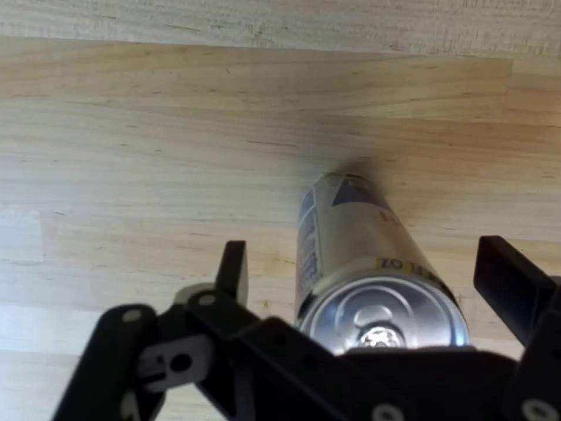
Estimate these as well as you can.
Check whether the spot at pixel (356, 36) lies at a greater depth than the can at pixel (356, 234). yes
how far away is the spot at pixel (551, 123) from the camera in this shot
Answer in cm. Somewhere near 23.9 cm.
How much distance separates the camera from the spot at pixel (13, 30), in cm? It's 24.1 cm away.
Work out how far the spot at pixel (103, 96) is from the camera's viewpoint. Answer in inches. About 9.8 in.
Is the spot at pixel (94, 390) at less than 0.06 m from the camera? no
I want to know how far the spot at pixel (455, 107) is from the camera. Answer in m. I'd estimate 0.239 m.
